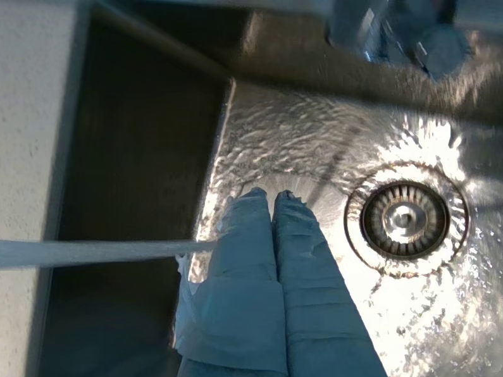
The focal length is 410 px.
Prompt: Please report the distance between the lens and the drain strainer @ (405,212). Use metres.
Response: 0.414 m

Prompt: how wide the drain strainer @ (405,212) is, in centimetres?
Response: 11.4 cm

